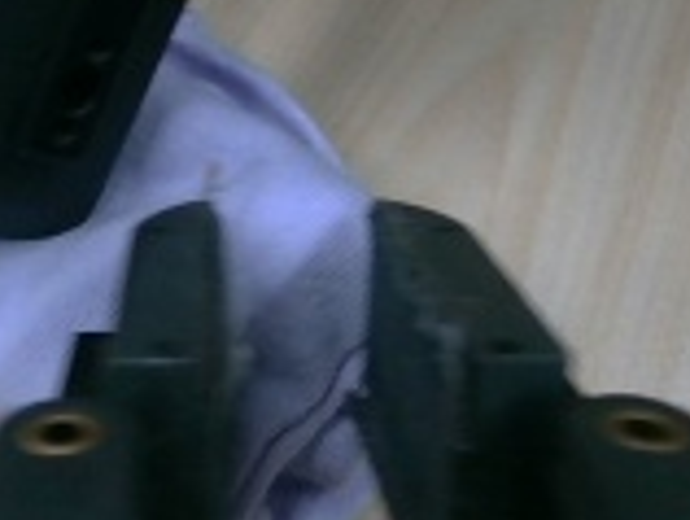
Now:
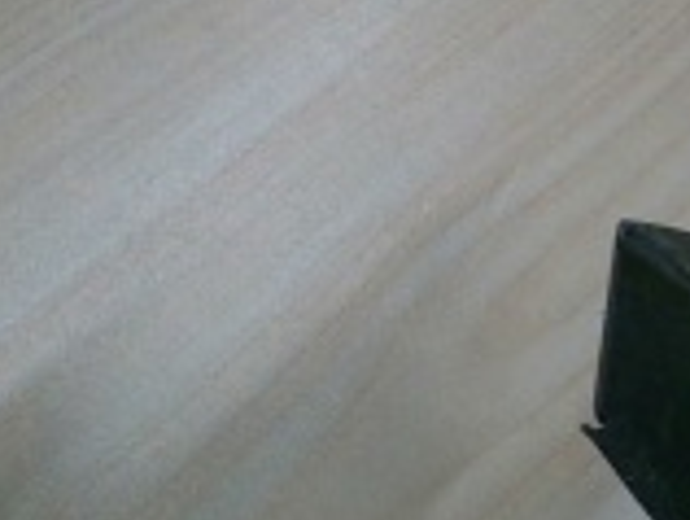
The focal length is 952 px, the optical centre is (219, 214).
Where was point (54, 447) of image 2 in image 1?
out of view
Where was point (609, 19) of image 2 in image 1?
out of view
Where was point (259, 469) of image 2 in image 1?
out of view
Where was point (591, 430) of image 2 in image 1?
on the gripper
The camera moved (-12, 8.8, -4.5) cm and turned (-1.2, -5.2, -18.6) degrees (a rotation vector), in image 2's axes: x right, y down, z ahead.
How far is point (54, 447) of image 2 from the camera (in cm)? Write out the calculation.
Same point in image 1: out of view, so can't triangulate
Depth ≈ 11.7 cm
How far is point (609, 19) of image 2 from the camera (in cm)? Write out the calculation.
Same point in image 1: out of view, so can't triangulate
Depth ≈ 15.4 cm
